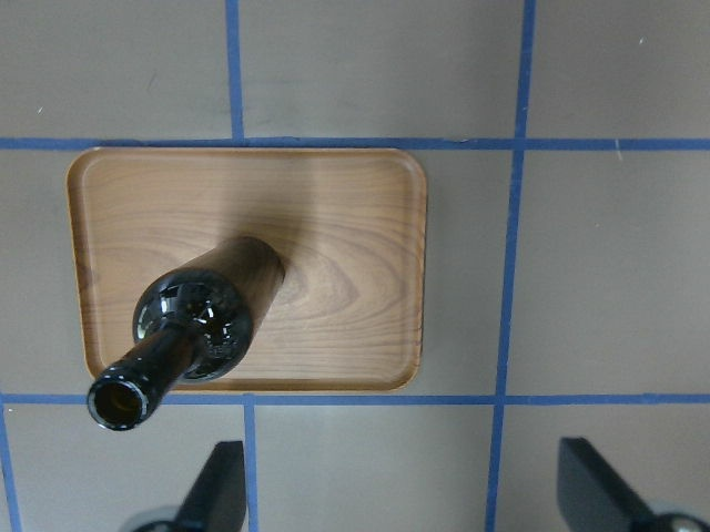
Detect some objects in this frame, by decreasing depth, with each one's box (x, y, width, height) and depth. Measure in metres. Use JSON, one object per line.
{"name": "wooden tray", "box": [68, 149, 358, 242], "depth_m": 0.456}
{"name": "brown glass bottle", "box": [87, 237, 197, 193], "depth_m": 0.285}

